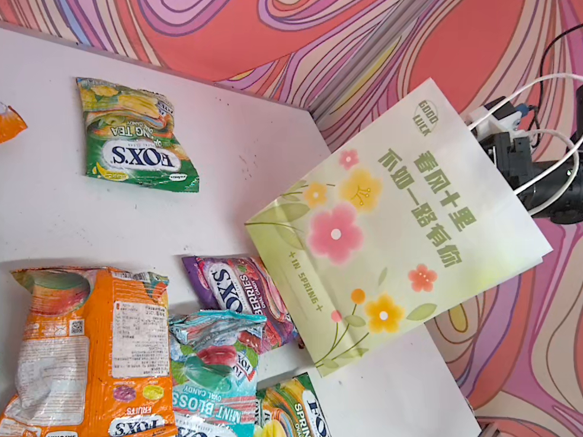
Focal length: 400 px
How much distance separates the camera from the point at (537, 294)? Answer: Maybe 73.6 centimeters.
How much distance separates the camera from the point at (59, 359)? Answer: Maybe 28.4 centimeters.
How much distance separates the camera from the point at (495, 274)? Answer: Maybe 40.1 centimeters.
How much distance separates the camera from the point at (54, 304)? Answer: Maybe 29.5 centimeters.
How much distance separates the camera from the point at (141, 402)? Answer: Maybe 29.9 centimeters.
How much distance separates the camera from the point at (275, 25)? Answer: Maybe 75.7 centimeters.
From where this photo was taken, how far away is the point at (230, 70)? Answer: Somewhere near 77.9 centimeters.
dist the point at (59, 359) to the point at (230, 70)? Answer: 61.6 centimeters
